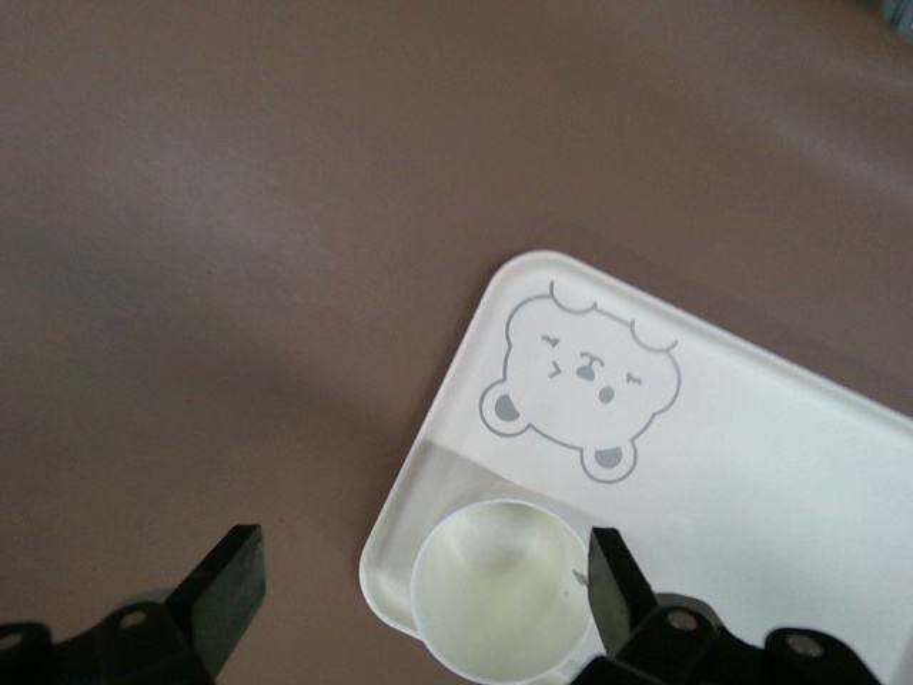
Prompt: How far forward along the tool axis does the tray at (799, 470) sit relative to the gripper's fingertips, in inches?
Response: 5.6 inches

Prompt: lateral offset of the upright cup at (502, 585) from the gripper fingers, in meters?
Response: right by 0.033 meters

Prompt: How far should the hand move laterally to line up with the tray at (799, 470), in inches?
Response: right by 7.9 inches

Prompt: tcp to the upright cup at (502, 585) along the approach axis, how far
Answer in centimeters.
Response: 13.2 centimeters

